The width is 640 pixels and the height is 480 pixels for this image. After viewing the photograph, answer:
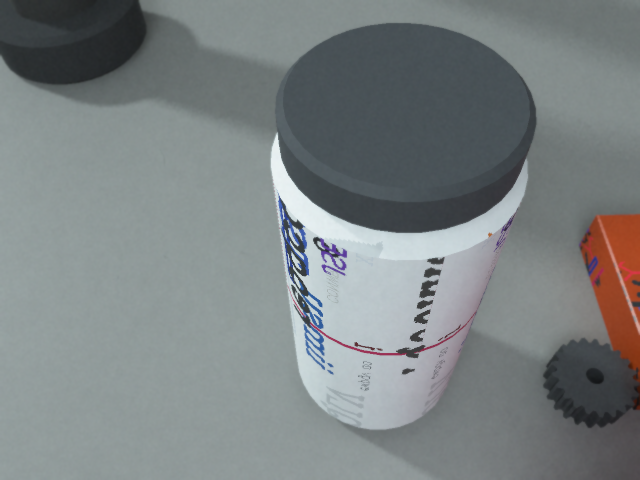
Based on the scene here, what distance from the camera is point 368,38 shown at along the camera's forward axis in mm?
152

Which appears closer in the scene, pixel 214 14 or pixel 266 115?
pixel 266 115

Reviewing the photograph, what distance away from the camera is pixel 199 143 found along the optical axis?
1.118 feet

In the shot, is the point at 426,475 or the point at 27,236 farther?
the point at 27,236

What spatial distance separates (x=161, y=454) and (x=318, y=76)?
17.1 cm

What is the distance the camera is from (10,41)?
13.76 inches

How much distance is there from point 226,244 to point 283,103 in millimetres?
169

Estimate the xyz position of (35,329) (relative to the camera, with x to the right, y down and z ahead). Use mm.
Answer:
(-133, 42, 273)

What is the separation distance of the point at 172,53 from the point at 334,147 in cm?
30.0

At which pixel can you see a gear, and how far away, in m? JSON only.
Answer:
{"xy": [585, 395], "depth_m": 0.234}

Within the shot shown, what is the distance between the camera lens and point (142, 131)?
1.141 feet

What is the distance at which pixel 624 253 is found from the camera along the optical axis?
258 mm

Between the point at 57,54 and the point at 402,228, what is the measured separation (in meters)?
0.305

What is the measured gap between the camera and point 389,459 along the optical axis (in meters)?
0.234

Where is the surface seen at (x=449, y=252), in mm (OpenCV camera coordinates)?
(30, 3, 136)

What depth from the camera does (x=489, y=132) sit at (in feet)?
0.428

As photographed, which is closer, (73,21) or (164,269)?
(164,269)

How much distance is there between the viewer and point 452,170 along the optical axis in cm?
12.4
